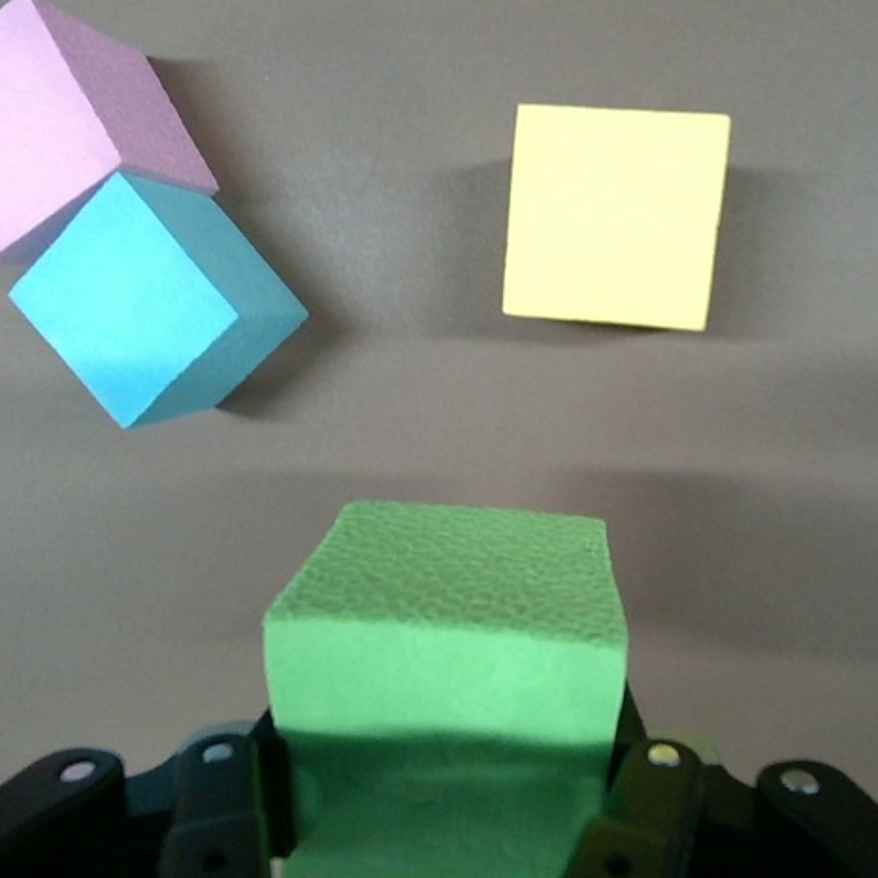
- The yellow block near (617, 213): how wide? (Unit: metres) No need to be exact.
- 0.06 m
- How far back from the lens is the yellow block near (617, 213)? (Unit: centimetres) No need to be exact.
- 21 cm
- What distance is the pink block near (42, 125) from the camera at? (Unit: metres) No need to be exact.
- 0.23 m
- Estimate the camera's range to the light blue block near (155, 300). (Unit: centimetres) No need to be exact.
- 24 cm
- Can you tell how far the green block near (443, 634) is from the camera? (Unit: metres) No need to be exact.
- 0.12 m
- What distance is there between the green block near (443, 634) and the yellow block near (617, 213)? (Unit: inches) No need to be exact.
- 5 in
